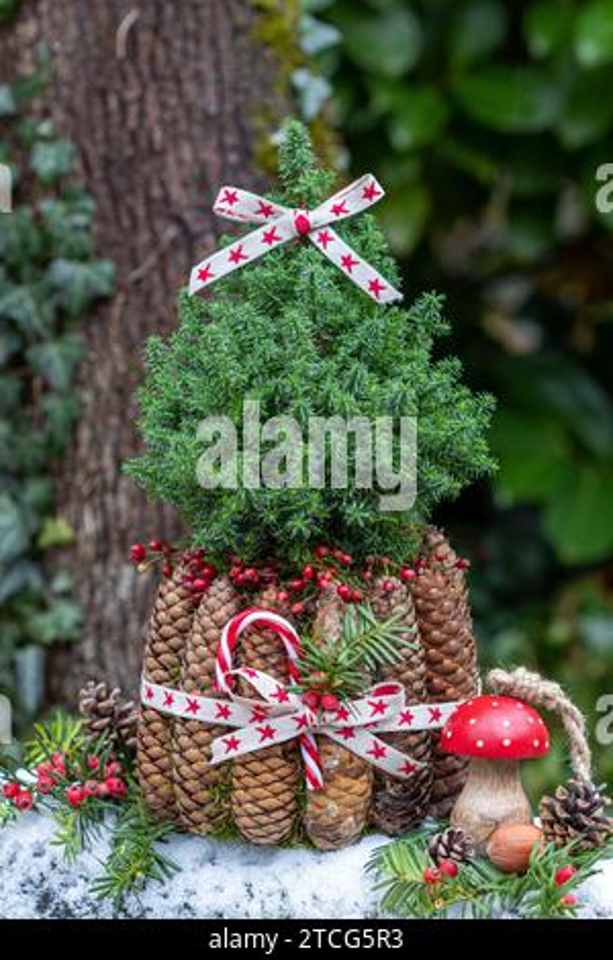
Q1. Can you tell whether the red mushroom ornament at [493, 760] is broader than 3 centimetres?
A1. yes

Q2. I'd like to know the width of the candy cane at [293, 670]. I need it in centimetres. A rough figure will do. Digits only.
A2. 4

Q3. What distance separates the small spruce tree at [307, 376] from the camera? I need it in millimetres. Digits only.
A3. 971

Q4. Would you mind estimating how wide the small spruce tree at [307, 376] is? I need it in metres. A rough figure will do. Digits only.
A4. 0.16

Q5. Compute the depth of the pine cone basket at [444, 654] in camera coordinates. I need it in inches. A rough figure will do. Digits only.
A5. 40

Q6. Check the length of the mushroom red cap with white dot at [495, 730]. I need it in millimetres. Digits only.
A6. 45

